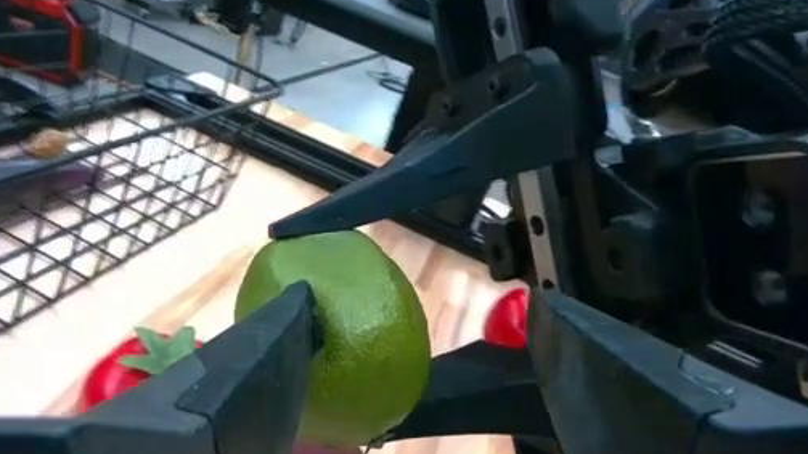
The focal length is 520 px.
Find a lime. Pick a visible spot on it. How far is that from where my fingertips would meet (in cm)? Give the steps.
Where the fingertips would meet: pixel (422, 309), depth ≈ 11.0 cm
Lime: pixel (344, 324), depth ≈ 10.5 cm
Ahead = object depth - fingertip depth = 10.5 - 11.0 = -0.5 cm
Right of the fingertips ≈ -1.6 cm
Down from the fingertips ≈ 0.3 cm
Total distance = √(ahead² + right² + down²) = √((-0.5)² + (-1.6)² + 0.3²) = 1.7 cm
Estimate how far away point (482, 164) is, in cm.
13.1
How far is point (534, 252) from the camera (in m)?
0.16
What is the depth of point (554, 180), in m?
0.15
